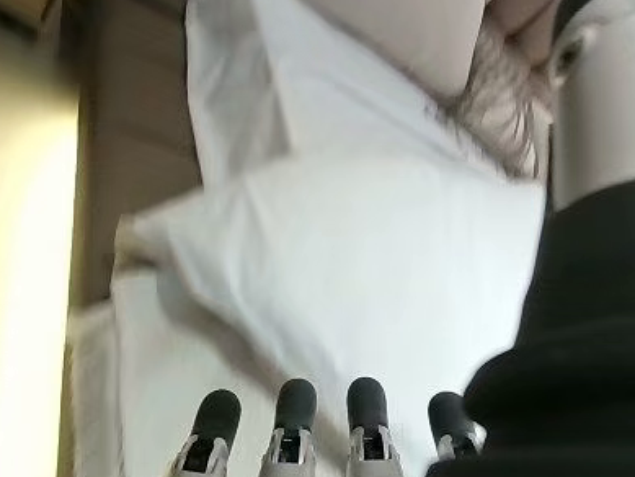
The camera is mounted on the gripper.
Input: Work out how far the point at [351, 187] is from the point at [41, 102]. (Unit: inches)
Output: I get 27.8 inches.
Input: how far away is the point at [150, 335] from the camera in this shot
(Unit: inches)
Output: 21.6 inches or so.
Input: Of the point at [41, 102] and the point at [144, 363], which lies nearer to the camera?
Output: Looks like the point at [144, 363].
Input: Find which of the point at [193, 154] and the point at [351, 187] lies farther from the camera.
Output: The point at [193, 154] sits farther back.
